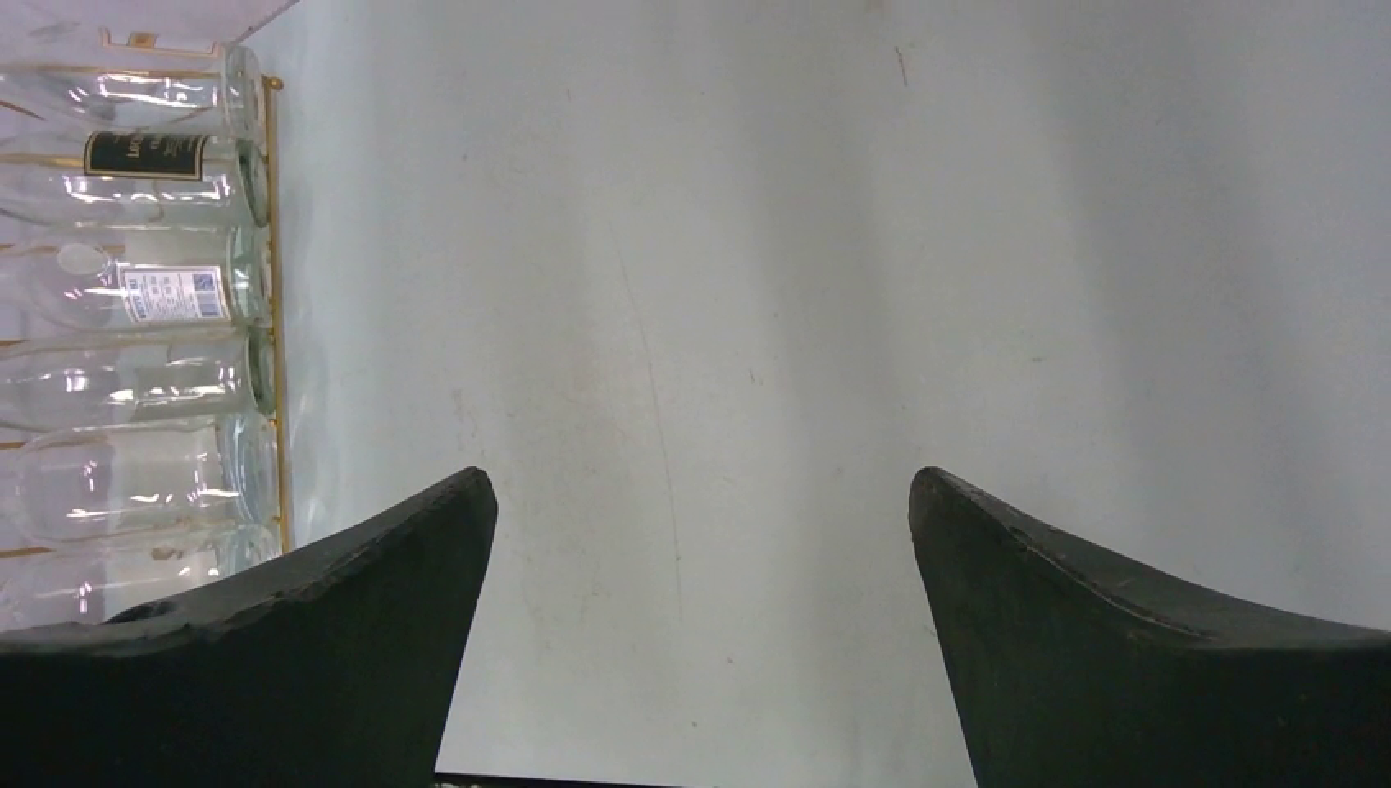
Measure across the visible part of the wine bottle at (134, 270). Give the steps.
Physical size ≈ 7.9 cm
Edges: (134, 228), (135, 326)
Size in pixels = sqrt((135 - 134)^2 + (326 - 228)^2) = 98 px
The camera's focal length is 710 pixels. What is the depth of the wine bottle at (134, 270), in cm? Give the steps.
Distance from the camera = focal length * physical size / size in pixels = 710 * 7.9 / 98 = 57.2 cm
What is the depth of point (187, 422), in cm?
56.7
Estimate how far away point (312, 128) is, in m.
0.65
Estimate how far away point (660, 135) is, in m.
0.46
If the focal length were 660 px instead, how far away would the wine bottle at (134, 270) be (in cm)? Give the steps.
Distance from the camera = focal length * physical size / size in pixels = 660 * 7.9 / 98 = 53.2 cm
